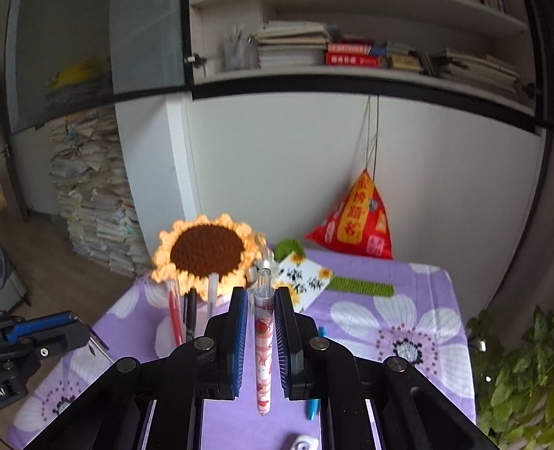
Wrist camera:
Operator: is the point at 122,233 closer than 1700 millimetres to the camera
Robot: Yes.
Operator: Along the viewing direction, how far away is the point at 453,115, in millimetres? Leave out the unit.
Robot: 472
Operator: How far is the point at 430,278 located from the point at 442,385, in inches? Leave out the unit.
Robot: 9.0
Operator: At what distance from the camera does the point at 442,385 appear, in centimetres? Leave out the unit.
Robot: 23.7
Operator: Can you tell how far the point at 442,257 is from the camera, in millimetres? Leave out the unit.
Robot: 648
